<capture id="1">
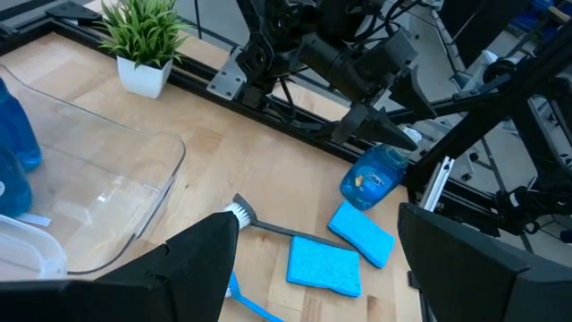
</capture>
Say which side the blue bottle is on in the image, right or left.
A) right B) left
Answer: B) left
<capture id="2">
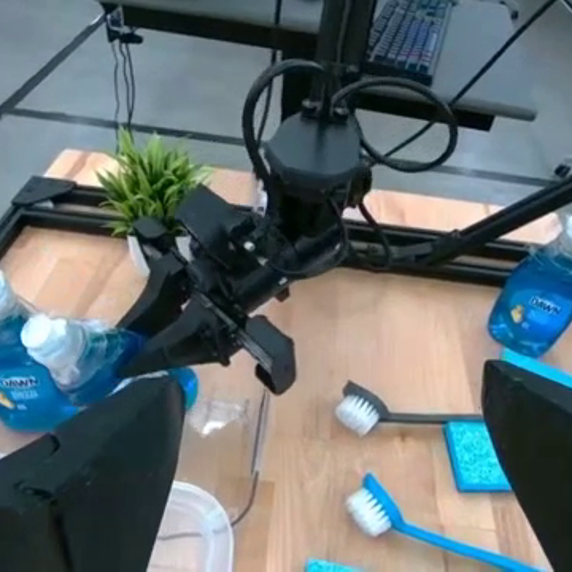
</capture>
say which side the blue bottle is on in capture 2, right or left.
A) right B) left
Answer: B) left
